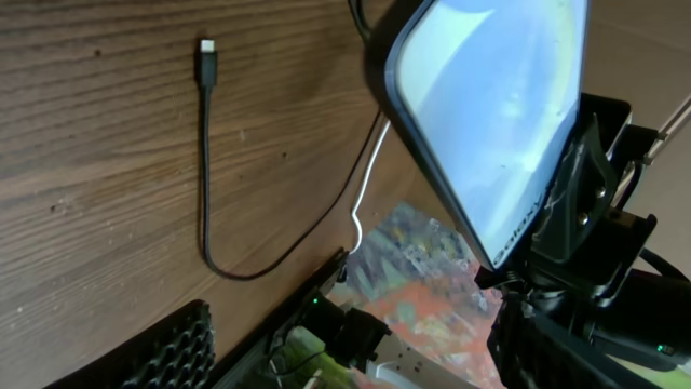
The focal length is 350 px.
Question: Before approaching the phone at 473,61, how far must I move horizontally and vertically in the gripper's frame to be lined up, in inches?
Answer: 1.2in right, 2.5in up

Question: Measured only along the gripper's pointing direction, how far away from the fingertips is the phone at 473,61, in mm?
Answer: 13mm

